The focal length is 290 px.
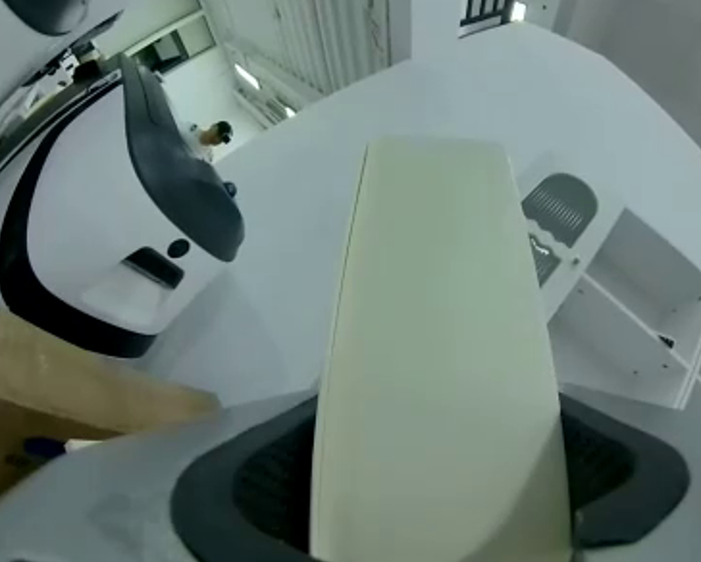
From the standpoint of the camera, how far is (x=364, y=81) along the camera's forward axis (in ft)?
4.508

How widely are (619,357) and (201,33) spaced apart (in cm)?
674.1

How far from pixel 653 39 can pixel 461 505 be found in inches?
186.52

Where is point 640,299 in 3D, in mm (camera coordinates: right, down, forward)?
(930, 93, 657)

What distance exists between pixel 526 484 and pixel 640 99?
2313mm

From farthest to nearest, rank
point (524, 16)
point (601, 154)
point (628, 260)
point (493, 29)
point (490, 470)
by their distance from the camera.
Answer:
point (524, 16)
point (493, 29)
point (601, 154)
point (628, 260)
point (490, 470)

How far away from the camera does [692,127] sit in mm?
1681

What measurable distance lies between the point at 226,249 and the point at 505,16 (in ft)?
8.990

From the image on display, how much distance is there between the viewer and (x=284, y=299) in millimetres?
945

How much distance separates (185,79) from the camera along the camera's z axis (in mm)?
4406

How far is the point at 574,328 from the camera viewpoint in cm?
69.0

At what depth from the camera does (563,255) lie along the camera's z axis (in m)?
0.557

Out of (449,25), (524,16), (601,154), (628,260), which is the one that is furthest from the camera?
(524,16)

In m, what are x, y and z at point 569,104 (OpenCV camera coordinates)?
(1.118, -0.940, 1.075)

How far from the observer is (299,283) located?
3.136 ft

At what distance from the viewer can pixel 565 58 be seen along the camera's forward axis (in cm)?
126.9

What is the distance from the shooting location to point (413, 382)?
9.0cm

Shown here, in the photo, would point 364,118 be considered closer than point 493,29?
Yes

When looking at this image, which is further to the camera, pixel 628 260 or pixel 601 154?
pixel 601 154

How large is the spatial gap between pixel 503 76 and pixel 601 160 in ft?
2.558

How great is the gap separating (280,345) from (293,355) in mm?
53

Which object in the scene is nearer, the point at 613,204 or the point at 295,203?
the point at 613,204

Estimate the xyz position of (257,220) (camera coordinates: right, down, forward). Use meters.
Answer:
(-0.355, -0.220, 1.097)
